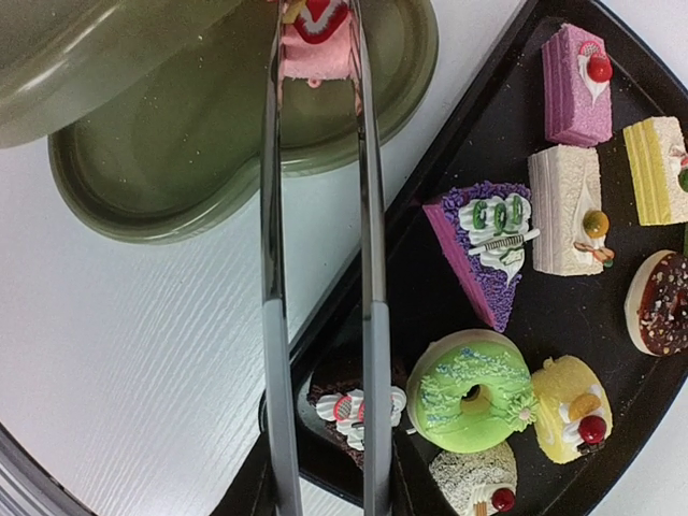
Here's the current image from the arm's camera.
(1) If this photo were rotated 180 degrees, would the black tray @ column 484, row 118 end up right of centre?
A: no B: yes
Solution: A: no
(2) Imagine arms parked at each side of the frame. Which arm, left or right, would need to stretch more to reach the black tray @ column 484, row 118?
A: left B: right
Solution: A: left
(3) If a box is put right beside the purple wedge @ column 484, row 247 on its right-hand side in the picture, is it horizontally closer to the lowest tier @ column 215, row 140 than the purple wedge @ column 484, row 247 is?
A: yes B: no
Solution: B: no
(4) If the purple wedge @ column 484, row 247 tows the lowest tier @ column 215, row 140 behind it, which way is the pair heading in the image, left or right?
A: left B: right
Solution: B: right
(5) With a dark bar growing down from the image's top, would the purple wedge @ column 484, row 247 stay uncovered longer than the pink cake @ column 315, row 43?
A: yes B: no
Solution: A: yes
